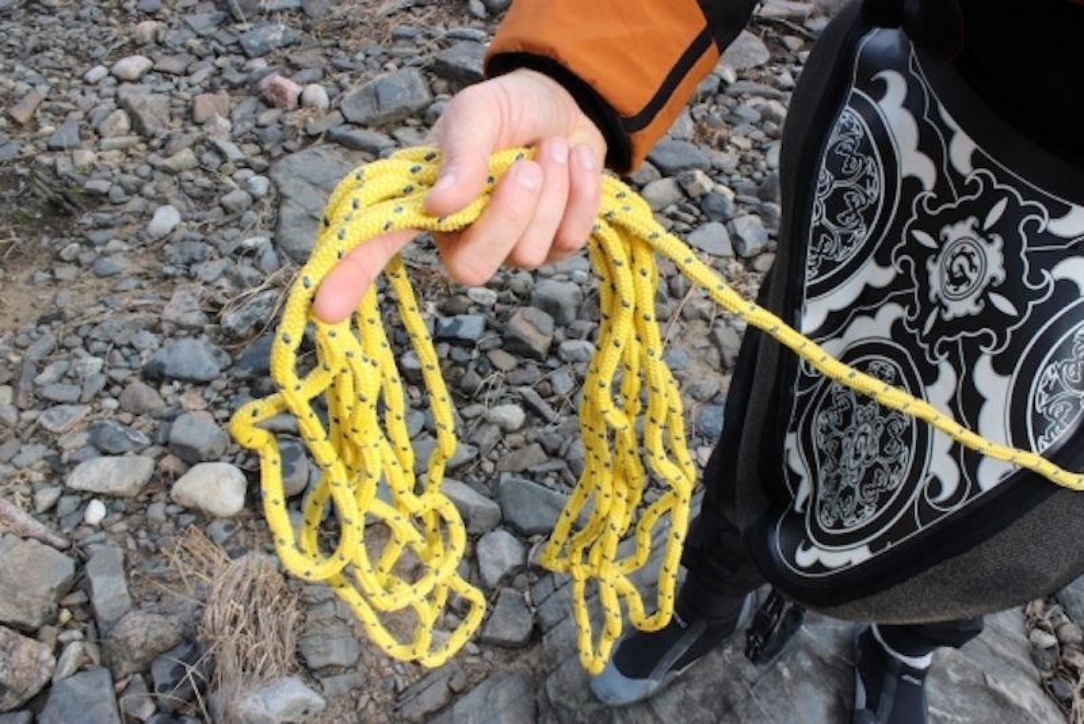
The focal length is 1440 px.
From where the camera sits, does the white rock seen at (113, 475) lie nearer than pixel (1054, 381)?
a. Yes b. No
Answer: b. No
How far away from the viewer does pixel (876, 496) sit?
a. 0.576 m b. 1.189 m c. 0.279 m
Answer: b. 1.189 m
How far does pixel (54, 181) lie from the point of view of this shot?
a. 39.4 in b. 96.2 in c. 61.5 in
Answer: b. 96.2 in
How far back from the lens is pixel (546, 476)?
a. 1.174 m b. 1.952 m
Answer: b. 1.952 m
